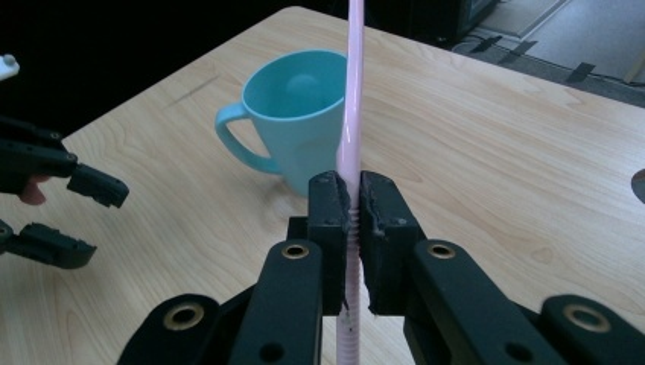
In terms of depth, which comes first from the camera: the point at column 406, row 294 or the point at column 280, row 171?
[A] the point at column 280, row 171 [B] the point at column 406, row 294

[B] the point at column 406, row 294

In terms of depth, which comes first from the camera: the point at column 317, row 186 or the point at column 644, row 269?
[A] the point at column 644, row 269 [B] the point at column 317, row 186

[B] the point at column 317, row 186

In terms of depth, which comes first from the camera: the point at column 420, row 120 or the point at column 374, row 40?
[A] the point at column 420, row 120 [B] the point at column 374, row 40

[A] the point at column 420, row 120

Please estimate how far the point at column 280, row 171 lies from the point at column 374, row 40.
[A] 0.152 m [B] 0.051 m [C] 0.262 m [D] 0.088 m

[C] 0.262 m

